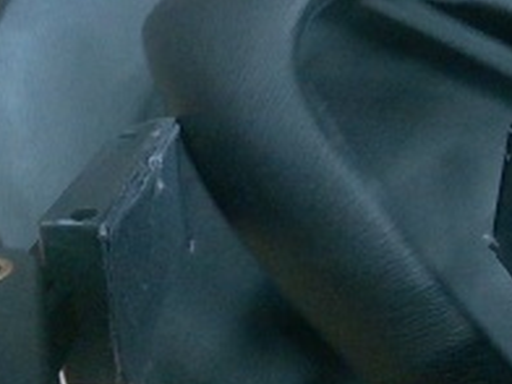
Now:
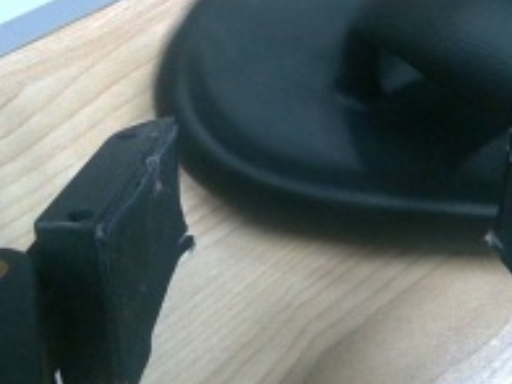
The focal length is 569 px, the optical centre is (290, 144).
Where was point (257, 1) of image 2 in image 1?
out of view
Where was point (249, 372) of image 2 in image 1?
hidden
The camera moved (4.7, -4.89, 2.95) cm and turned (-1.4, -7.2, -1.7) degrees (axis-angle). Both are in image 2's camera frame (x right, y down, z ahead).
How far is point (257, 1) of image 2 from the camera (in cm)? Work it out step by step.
Same point in image 1: out of view, so can't triangulate
Depth: about 18.6 cm
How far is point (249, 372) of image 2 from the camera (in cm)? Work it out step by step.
Same point in image 1: hidden, so can't triangulate
Depth: about 14.2 cm
